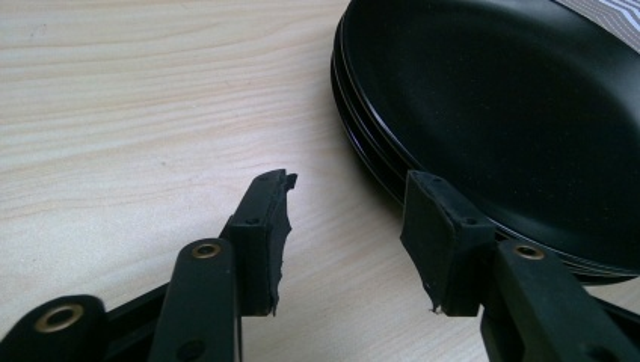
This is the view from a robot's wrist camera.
Question: Need depth of the point at [547, 278] from the camera. Use millimetres. Digits only.
Answer: 60

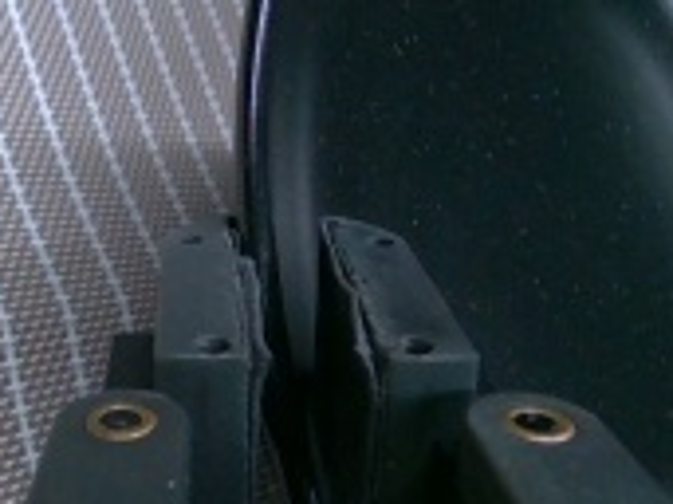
Question: Need depth of the point at [198, 33] from the camera. Use millimetres. Digits only.
Answer: 214

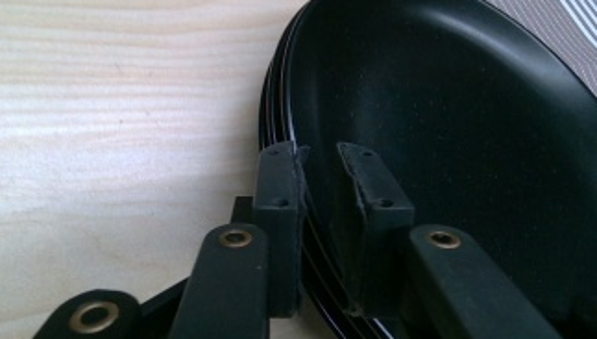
Question: Need depth of the point at [383, 106] from the camera. Use millimetres. Digits only.
Answer: 199

